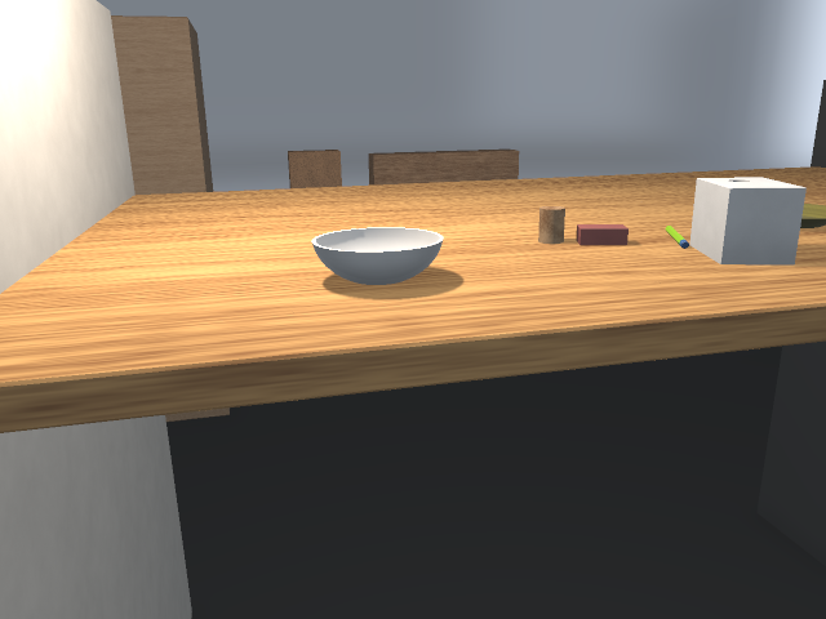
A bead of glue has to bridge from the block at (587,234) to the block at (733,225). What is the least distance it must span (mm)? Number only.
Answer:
64
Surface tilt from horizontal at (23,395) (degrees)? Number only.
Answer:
90
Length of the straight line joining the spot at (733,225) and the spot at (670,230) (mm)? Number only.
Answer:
145
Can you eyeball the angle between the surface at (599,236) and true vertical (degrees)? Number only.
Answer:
0
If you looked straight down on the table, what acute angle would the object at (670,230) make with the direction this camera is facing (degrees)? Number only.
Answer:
11
